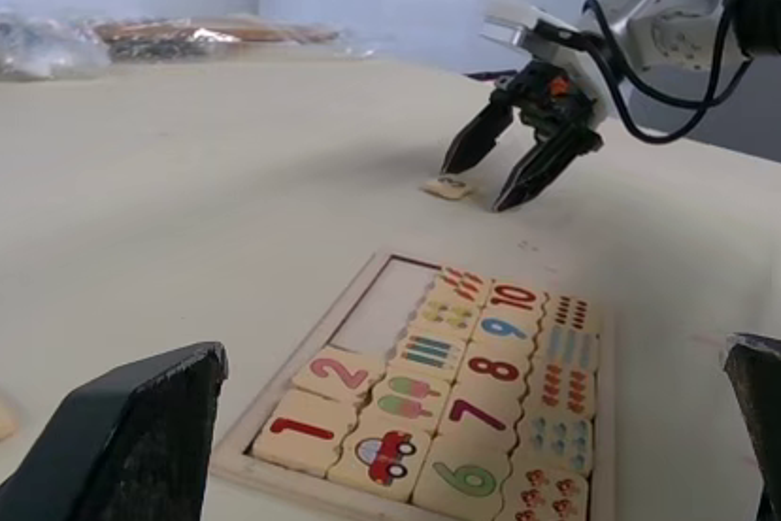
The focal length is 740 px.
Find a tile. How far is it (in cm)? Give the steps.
Pixel: (300, 438)
Endpoints: (268, 422), (341, 442)
Size in the image = sqrt((341 - 268)^2 + (442 - 422)^2) = 76 px
True size: about 2.7 cm
Depth = focal length * true size / size in the image = 740 * 2.7 / 76 = 26.3 cm
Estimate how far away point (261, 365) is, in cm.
29.9
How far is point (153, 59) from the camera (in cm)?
76.7
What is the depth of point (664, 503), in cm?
26.1
